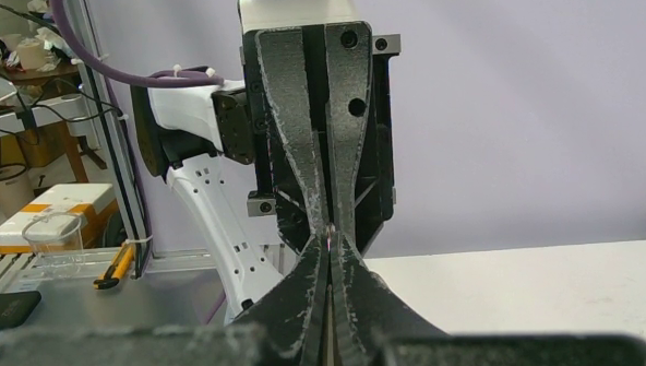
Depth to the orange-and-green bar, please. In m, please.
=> orange-and-green bar not visible
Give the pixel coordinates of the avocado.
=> not in the image
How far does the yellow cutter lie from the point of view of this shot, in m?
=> 0.818
